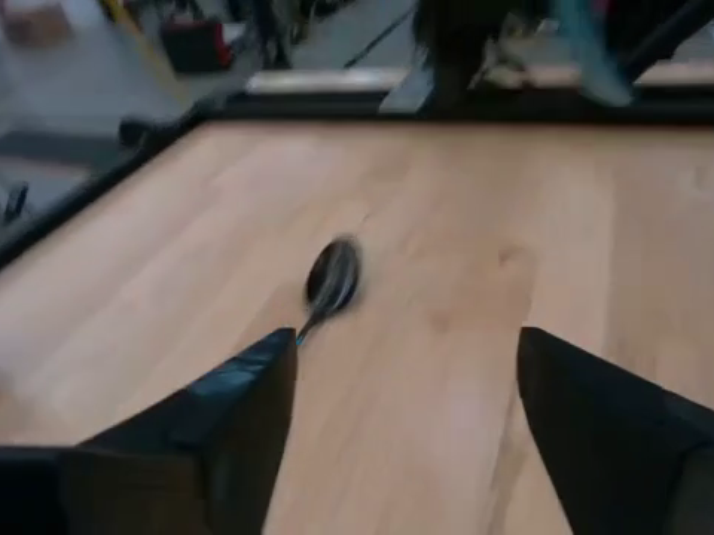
How much more depth does the point at [308, 305] have than the point at [661, 312], in inches? Return JSON. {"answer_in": 2.2}
what is distance between the point at [308, 305] and the point at [571, 393]
In inches, please. Return JSON. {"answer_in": 11.2}
Which has the larger distance to the camera, the point at [444, 448] or the point at [51, 155]? Return JSON. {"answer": "point at [51, 155]"}
Where along the depth axis is the point at [671, 401], counting from the camera, in inches? Return JSON. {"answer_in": 2.8}
